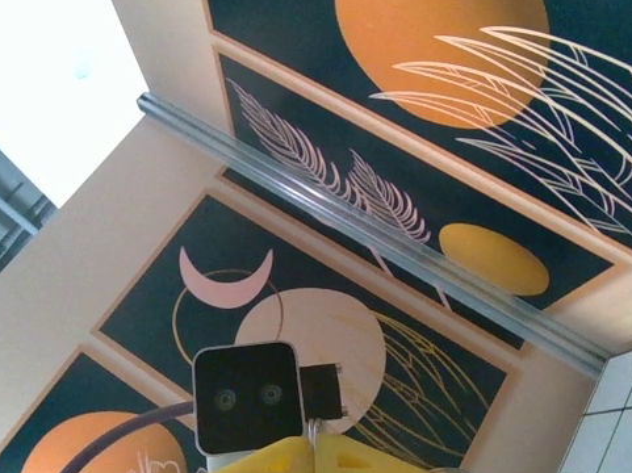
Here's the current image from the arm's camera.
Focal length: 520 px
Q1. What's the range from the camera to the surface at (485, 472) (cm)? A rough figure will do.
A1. about 77 centimetres

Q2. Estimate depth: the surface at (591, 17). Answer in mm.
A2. about 427 millimetres

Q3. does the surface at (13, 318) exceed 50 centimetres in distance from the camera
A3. yep

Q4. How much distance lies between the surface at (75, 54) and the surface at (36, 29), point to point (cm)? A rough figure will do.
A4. about 19 centimetres

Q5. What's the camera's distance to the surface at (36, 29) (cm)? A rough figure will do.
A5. about 192 centimetres

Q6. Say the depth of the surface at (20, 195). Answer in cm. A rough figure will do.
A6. about 291 centimetres

